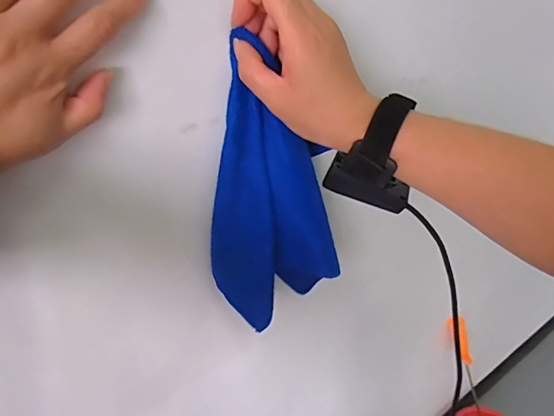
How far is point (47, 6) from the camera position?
0.764 ft

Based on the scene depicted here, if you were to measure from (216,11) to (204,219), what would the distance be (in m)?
0.174

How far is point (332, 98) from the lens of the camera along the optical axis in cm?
30.3

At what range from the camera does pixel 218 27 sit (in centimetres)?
32.7

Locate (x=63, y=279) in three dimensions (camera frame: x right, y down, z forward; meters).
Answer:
(-0.165, 0.056, 0.343)

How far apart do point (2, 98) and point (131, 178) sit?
121 mm

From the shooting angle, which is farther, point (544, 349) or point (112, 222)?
point (544, 349)

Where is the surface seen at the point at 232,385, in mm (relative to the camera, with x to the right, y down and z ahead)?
(-58, 230, 575)

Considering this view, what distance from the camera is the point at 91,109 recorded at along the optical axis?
0.272 meters

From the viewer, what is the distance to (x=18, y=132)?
9.47 inches

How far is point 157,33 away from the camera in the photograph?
301 mm

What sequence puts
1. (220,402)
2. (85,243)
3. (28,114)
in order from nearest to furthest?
1. (28,114)
2. (85,243)
3. (220,402)

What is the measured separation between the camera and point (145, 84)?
0.311m

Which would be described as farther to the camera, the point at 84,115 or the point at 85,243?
the point at 85,243

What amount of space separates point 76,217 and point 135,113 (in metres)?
0.089

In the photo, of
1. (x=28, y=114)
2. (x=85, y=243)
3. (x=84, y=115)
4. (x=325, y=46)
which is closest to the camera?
(x=28, y=114)

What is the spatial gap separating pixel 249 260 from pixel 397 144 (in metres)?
0.176

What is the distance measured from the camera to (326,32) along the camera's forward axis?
299mm

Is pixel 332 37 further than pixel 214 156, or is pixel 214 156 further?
pixel 214 156

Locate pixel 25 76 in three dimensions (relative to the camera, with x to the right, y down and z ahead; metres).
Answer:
(-0.133, -0.070, 0.236)

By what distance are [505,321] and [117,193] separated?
111.0cm

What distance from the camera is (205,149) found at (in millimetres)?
366

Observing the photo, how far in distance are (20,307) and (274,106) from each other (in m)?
0.236
